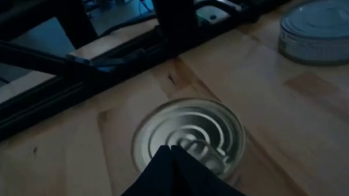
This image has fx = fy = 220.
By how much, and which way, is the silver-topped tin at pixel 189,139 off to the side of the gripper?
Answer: 0.02 m to the right
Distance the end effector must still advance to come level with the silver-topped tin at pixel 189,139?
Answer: about 0.05 m
